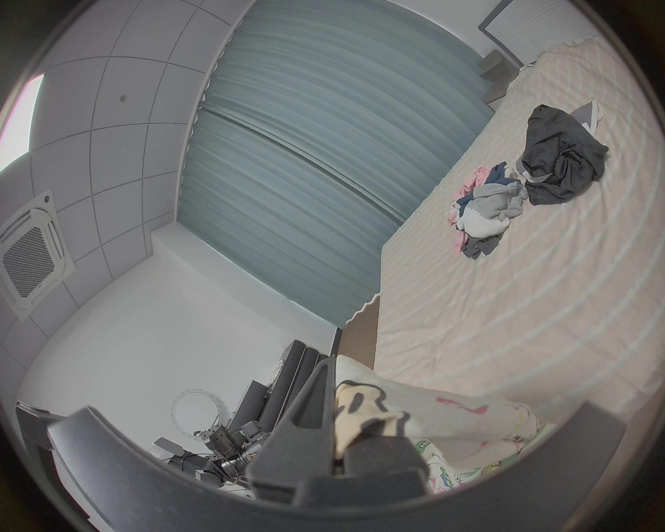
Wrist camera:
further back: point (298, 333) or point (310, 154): point (298, 333)
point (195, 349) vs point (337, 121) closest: point (337, 121)
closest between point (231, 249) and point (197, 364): point (197, 364)
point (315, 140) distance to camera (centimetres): 136
